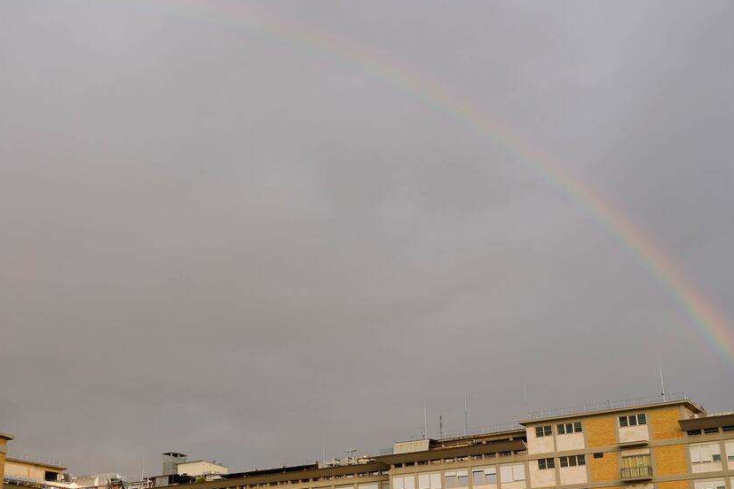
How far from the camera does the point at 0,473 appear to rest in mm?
55625

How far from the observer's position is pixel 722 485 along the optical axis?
7815 cm

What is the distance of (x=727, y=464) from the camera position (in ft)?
258

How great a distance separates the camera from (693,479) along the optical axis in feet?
260

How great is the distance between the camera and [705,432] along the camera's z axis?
80.6m

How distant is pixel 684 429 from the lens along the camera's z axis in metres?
81.0

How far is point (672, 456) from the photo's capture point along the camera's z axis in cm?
8067
